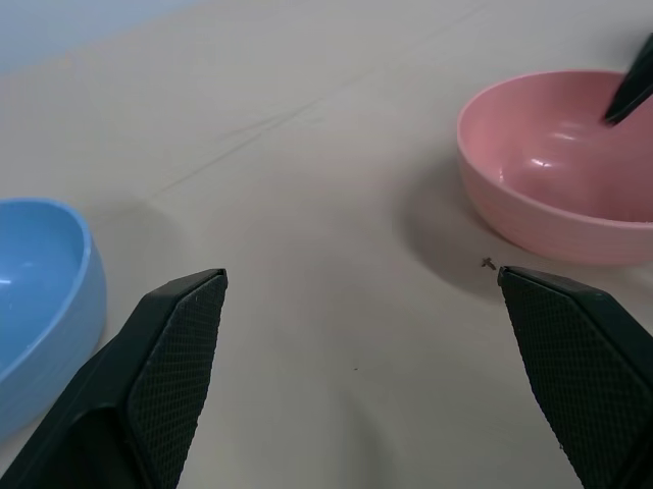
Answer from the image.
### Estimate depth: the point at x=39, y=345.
6.0 inches

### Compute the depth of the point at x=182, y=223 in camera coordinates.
10.8 inches

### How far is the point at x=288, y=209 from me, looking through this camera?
10.7 inches

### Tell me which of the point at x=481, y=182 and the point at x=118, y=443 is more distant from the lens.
the point at x=481, y=182

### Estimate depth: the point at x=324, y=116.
13.6 inches

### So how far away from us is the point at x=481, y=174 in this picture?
7.6 inches

